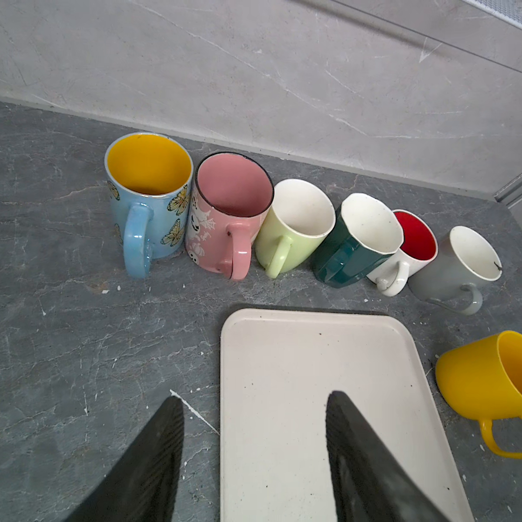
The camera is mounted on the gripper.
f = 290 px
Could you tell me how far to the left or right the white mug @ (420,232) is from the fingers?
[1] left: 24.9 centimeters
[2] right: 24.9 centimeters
[2] right: 24.9 centimeters
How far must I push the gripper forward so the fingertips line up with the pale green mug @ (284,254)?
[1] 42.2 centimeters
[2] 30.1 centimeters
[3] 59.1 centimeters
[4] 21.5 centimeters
[4] 21.5 centimeters
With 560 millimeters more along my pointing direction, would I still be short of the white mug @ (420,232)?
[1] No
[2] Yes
[1] No
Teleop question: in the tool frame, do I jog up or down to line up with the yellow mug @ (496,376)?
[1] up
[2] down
[2] down
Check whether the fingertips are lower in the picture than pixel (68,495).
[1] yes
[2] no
[2] no
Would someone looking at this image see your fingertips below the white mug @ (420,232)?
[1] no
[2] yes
[2] yes
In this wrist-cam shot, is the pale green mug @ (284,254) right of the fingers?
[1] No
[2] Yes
[2] Yes
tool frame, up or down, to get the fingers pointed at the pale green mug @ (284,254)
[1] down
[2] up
[1] down
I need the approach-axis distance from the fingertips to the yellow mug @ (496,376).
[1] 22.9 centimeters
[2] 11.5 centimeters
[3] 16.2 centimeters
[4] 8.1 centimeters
[3] 16.2 centimeters
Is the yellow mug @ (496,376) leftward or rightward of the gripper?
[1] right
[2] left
[1] right
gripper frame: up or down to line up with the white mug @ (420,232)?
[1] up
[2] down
[2] down
